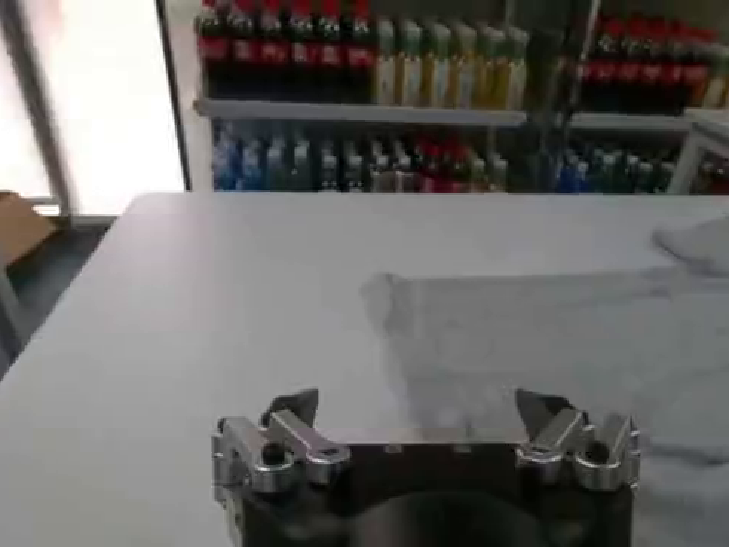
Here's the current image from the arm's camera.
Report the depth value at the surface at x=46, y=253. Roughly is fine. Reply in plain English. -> 190 centimeters or so.
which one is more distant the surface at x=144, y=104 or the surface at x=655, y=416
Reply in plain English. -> the surface at x=144, y=104
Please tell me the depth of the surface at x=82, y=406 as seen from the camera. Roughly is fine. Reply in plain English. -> It's roughly 32 centimeters from the lens.
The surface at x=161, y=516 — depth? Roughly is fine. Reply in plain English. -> Its depth is about 26 centimeters.
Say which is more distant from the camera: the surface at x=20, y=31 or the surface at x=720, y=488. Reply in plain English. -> the surface at x=20, y=31
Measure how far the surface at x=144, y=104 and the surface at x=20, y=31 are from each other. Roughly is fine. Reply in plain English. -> Roughly 40 centimeters.
